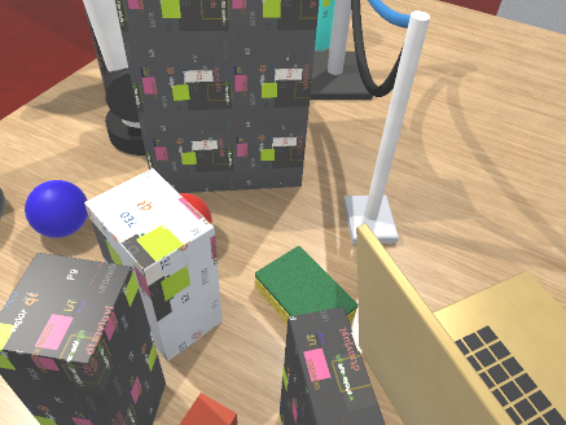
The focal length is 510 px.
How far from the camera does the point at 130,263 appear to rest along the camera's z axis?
42.5 cm

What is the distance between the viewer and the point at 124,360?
1.228 feet

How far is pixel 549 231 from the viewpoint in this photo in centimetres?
65.0

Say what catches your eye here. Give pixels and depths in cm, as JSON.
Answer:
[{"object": "box", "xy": [80, 355], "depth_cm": 31.4}]

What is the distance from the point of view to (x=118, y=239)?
41.9 cm

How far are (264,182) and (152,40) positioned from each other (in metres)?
0.237

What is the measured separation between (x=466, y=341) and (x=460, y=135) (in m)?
0.363

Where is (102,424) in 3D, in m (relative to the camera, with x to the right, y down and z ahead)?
(-0.132, 0.155, 0.387)

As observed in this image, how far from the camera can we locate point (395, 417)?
1.598ft

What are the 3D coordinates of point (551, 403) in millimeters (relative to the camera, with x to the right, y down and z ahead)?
(257, 182, 488)

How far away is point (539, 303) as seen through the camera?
56.2cm

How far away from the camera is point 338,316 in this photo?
1.167ft

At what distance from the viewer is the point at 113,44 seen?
0.603 meters
